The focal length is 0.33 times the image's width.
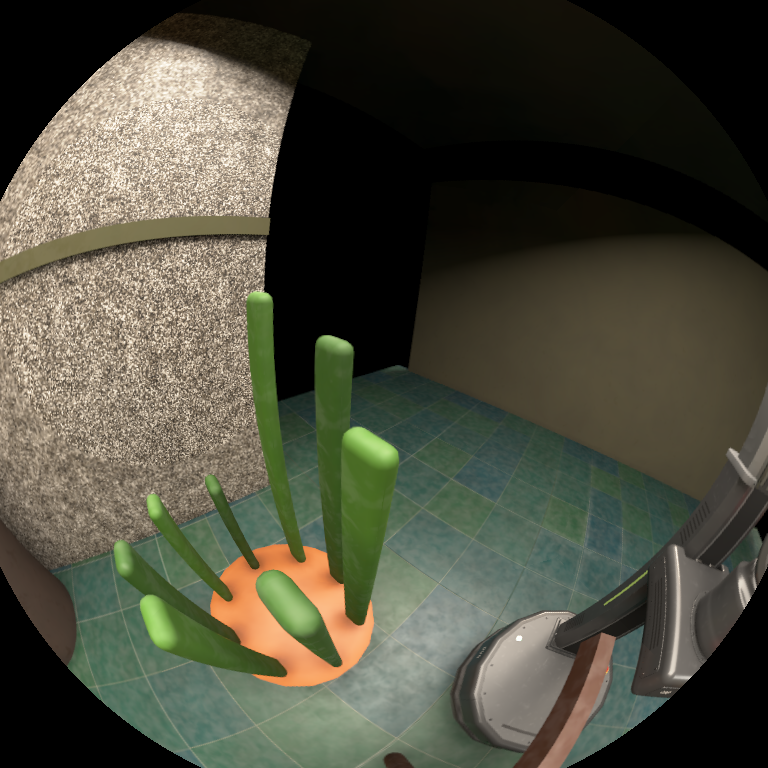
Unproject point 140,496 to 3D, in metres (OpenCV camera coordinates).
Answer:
(-1.073, 0.496, 0.683)

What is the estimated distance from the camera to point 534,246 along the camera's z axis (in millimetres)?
1791

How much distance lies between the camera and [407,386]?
106.71 inches

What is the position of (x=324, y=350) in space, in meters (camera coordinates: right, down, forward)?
(-0.072, -0.040, 0.301)

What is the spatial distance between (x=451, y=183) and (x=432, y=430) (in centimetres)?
253.0

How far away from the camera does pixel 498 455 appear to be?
5.679 ft

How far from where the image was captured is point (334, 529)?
0.433 metres

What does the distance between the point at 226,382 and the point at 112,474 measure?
27.03 inches

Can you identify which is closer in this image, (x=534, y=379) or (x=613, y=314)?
(x=613, y=314)

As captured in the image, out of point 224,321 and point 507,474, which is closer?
point 224,321

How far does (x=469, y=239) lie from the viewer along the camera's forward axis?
2.187 metres

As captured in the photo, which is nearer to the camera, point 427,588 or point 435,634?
point 435,634

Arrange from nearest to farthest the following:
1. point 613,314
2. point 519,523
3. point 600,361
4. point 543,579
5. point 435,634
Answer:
point 435,634
point 543,579
point 519,523
point 613,314
point 600,361

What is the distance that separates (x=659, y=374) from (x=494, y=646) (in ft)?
7.647

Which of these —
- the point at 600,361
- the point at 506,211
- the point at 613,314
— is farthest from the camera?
the point at 506,211

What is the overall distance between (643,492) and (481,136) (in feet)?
12.039

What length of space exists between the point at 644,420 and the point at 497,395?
155.6 centimetres

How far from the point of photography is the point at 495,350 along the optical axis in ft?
7.678

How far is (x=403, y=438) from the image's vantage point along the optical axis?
1849mm

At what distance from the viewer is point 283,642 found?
357 mm

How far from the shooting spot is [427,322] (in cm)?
279.2

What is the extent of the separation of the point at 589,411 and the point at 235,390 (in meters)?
2.649

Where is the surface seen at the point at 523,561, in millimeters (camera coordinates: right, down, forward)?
(690, 877, 920)
